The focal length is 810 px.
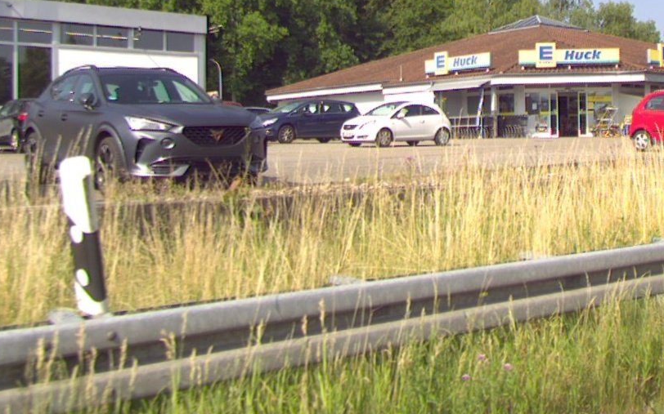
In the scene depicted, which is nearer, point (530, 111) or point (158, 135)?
point (158, 135)

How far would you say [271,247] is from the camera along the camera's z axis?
6.97 metres

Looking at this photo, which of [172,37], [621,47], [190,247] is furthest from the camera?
[621,47]

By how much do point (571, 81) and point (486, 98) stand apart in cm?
453

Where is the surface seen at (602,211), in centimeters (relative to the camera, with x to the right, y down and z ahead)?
(216, 3, 633)

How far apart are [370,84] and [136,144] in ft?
133

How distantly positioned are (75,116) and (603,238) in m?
6.51

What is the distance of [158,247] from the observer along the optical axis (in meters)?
7.03

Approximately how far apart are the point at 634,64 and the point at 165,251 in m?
34.6

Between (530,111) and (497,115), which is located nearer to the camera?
(497,115)

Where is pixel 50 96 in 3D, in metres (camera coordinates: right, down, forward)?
(-3.74, -1.44, 11.21)

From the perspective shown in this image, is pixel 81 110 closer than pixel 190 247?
No

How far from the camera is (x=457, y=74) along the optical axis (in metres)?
40.3

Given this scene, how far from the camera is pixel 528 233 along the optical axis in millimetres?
6348

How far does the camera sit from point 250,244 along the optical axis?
6.23 metres

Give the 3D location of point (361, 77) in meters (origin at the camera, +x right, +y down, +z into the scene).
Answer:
(1.87, -7.93, 50.80)

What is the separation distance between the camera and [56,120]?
419 inches

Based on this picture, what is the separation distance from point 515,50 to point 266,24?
36.8 m

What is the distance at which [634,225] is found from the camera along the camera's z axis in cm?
605

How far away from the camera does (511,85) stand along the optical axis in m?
40.6

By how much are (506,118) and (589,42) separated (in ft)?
28.6

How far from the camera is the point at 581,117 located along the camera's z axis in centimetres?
3952

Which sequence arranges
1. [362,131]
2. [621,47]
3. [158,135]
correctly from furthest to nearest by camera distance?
1. [621,47]
2. [362,131]
3. [158,135]
